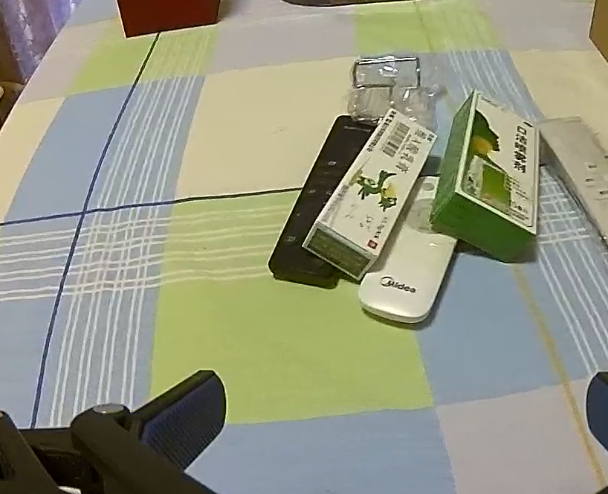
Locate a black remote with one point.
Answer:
[320,206]

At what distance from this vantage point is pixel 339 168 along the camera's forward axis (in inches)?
14.46

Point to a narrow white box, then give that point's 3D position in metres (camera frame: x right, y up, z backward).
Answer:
(372,199), at (0.039, 0.028, -0.316)

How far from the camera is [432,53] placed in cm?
48.8

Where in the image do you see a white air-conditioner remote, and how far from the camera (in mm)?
[409,277], 299 mm

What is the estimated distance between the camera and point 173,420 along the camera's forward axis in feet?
0.370

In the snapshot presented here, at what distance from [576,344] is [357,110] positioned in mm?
220

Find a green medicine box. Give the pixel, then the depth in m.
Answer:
(487, 180), 0.305 m

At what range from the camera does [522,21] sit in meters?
0.527

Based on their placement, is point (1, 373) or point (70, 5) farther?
point (70, 5)

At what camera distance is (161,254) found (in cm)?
34.9

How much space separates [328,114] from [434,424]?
0.267 m

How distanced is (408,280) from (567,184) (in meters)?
0.141

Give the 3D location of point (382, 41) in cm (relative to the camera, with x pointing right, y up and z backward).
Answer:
(7.1, 19.9, -50.8)

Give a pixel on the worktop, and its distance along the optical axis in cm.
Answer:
(49, 184), 41.3 cm

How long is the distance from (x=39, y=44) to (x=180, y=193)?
146.6cm

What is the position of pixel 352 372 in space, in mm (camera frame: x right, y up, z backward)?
(24, -64, -277)

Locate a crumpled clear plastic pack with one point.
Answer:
(387, 87)

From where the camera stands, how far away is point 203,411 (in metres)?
0.125

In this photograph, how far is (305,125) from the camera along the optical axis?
42.6 centimetres

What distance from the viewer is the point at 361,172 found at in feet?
1.068

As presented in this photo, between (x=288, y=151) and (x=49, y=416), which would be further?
(x=288, y=151)

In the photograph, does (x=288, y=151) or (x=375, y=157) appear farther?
(x=288, y=151)
